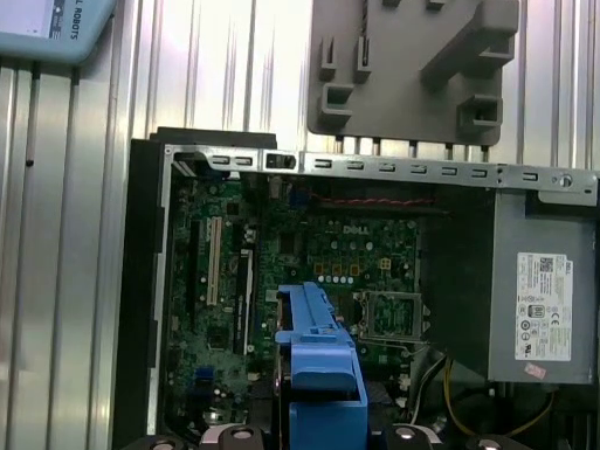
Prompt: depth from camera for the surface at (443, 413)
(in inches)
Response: The camera is 19.0 inches from the surface at (443, 413).

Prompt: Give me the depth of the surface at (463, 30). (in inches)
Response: Roughly 15.4 inches from the viewpoint.

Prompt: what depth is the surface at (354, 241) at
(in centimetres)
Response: Its depth is about 47.4 centimetres.

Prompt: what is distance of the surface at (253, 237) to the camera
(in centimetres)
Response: That's 46.3 centimetres.

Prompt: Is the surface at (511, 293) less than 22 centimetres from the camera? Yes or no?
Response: no

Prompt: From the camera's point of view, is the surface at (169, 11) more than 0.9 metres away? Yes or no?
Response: no

